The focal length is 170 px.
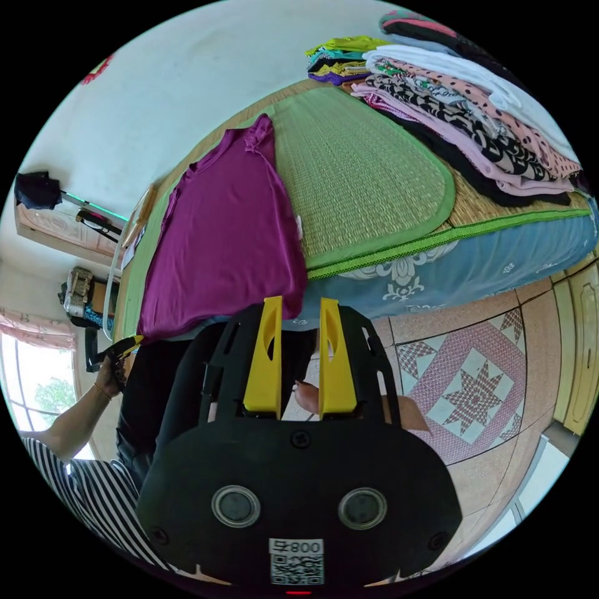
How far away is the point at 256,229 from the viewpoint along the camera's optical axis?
1.098ft

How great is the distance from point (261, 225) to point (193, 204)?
0.439 metres

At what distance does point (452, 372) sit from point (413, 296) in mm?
768

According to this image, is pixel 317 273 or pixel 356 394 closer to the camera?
pixel 356 394

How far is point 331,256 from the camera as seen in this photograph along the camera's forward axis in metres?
0.248

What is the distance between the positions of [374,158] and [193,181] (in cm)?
78.1

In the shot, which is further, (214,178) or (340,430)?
(214,178)

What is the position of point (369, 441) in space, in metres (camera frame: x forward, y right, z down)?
(0.043, 0.021, 0.043)

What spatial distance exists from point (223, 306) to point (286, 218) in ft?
0.684

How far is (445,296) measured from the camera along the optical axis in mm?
266

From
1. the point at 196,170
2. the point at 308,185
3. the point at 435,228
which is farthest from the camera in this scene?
the point at 196,170

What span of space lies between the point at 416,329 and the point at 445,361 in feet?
0.761

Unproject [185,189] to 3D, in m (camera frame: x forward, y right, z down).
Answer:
(0.627, -0.562, -0.555)

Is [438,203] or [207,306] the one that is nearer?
[438,203]

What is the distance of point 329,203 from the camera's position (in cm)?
27.1

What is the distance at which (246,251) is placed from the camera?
33.4cm

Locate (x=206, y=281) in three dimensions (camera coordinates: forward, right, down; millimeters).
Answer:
(377, -223, -54)

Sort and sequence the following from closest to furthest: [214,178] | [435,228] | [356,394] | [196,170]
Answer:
[356,394]
[435,228]
[214,178]
[196,170]

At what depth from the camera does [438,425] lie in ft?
2.035

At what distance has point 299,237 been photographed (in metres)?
0.278

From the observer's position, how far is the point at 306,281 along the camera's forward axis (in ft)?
0.851

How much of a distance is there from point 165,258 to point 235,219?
40.8 centimetres

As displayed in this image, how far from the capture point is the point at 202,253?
0.412m
